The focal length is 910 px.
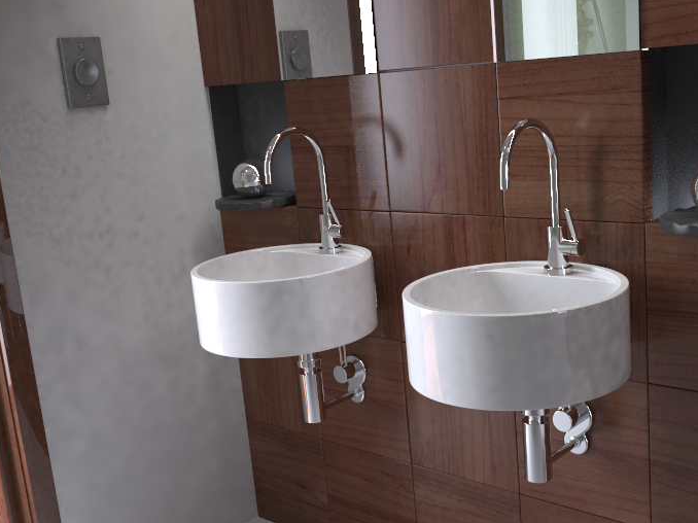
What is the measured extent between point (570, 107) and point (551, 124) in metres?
0.05

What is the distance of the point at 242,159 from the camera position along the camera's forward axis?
8.58 feet

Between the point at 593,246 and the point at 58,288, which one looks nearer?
the point at 593,246

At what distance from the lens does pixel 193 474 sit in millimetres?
2558

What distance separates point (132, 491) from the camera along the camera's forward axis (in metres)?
2.42

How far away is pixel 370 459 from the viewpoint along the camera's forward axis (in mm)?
2356

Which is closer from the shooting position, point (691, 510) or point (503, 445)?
point (691, 510)

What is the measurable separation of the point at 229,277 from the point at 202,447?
1.95 feet

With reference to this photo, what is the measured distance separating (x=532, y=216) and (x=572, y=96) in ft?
0.86

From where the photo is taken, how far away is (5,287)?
2.13 metres

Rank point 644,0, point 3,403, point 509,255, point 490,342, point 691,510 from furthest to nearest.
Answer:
point 3,403
point 509,255
point 691,510
point 644,0
point 490,342

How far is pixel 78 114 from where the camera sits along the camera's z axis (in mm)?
2233

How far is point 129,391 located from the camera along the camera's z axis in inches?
94.1

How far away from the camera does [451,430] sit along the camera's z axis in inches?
84.3

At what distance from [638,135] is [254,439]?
1.50m

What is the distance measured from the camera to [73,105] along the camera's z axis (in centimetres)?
221

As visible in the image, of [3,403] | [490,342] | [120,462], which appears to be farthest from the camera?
[120,462]

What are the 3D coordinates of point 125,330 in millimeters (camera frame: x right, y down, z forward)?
(-574, 179, 2368)

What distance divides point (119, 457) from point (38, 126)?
86cm

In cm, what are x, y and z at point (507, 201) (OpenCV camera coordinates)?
(33, -13, 190)

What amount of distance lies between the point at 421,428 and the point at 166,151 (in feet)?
3.21

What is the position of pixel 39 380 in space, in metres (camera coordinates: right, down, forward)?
(-0.74, 0.28, 2.21)

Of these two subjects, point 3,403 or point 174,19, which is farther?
point 174,19
